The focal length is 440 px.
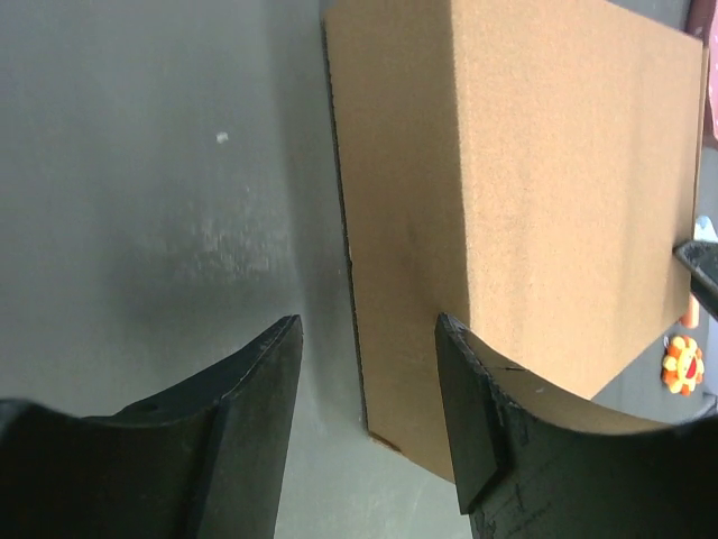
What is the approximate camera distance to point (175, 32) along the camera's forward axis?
0.447 ft

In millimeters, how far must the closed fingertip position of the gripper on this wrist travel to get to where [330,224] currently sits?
52

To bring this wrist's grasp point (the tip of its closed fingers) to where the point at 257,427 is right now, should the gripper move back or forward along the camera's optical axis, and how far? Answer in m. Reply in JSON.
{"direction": "back", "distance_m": 0.055}

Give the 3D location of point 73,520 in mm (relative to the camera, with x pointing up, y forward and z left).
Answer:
(-24, 42, 28)

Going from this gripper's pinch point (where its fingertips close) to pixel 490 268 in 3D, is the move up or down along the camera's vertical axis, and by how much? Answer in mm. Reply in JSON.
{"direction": "up", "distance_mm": 20}

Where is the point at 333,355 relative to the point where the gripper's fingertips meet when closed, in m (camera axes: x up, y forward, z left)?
(-0.017, 0.038, 0.014)

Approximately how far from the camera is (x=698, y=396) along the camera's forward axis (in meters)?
0.61

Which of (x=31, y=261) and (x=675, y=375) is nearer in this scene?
(x=31, y=261)

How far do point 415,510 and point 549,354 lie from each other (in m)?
0.12

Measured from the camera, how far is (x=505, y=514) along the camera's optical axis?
7.6 cm

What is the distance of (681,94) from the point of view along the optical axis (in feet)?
0.87

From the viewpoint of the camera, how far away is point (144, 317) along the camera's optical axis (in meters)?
0.14

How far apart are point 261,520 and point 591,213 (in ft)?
0.59

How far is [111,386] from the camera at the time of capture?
0.13 metres

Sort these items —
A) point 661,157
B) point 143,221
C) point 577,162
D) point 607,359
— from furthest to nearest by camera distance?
1. point 661,157
2. point 607,359
3. point 577,162
4. point 143,221

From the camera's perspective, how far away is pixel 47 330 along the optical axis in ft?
0.40

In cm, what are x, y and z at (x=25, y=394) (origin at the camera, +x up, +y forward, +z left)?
(-3.4, 11.9, 9.3)

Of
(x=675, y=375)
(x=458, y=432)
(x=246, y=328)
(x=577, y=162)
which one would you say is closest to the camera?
(x=458, y=432)

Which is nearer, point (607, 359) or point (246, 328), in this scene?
point (246, 328)

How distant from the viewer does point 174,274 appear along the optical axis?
14.2cm

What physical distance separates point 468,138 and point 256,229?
0.262 feet

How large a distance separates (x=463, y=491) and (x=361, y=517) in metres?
0.12

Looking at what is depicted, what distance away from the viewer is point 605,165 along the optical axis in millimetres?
203

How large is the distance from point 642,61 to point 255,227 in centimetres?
21.1

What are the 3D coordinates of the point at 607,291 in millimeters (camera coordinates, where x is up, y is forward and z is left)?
(-10, 217, -121)

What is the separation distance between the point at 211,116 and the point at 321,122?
0.147 ft
